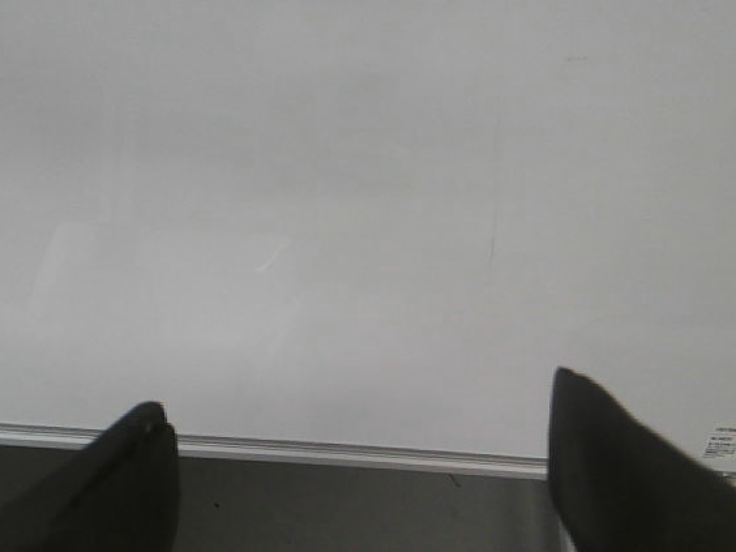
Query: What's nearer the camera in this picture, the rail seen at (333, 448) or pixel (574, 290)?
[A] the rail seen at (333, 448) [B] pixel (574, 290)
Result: B
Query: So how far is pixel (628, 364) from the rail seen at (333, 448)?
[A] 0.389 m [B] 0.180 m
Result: B
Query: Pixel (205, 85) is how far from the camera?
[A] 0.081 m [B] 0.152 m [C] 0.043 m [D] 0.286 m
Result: D
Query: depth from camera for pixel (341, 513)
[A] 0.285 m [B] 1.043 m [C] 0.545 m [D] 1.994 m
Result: B
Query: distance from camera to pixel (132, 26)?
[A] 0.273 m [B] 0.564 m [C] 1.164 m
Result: A
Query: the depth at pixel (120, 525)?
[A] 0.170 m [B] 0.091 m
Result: B
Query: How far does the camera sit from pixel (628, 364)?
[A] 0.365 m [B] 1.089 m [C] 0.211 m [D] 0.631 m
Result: A
